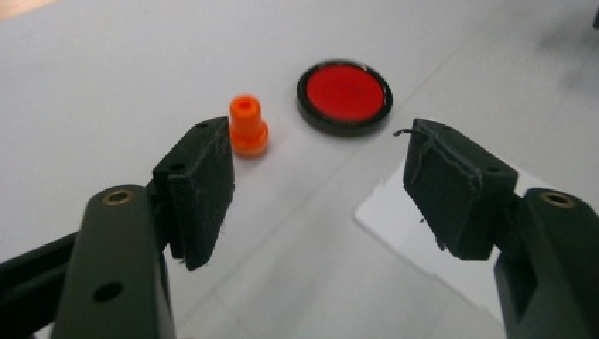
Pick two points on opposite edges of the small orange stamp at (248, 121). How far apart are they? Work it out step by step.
Actual size ≈ 3.9 cm
Opposite edges: (247, 95), (251, 158)
Apparent size = √((251 − 247)² + (158 − 95)²) = 63 px
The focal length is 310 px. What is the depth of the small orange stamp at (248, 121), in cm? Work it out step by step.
Distance = focal length × actual size ÷ apparent size = 310 × 3.9 ÷ 63 = 19.2 cm
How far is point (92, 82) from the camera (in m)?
0.222
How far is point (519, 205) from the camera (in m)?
0.078
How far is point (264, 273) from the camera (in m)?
0.158
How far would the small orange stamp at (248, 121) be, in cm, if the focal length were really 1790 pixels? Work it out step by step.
Distance = focal length × actual size ÷ apparent size = 1790 × 3.9 ÷ 63 = 110.8 cm
